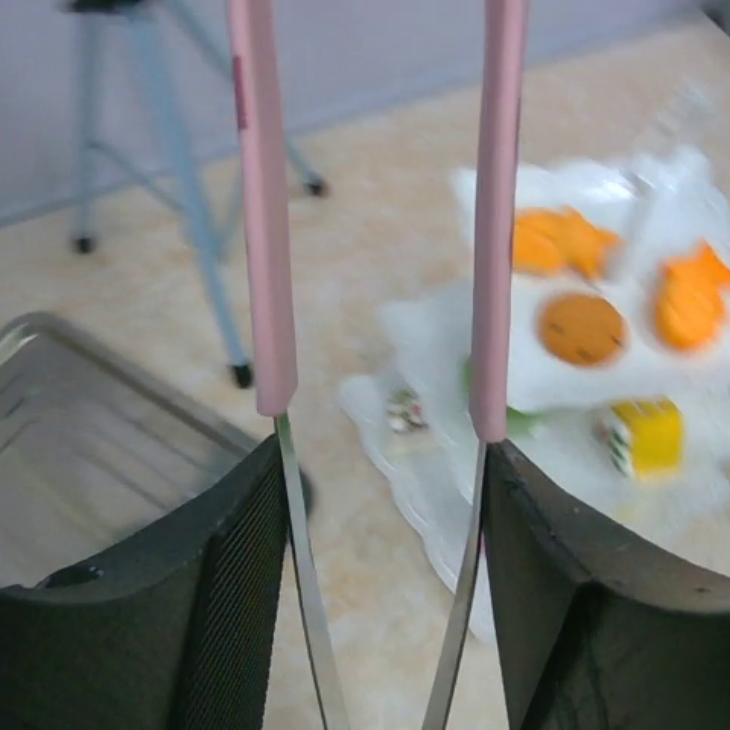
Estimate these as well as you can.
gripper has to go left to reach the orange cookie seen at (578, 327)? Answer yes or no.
No.
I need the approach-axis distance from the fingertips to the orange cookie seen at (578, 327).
It's 13.8 cm.
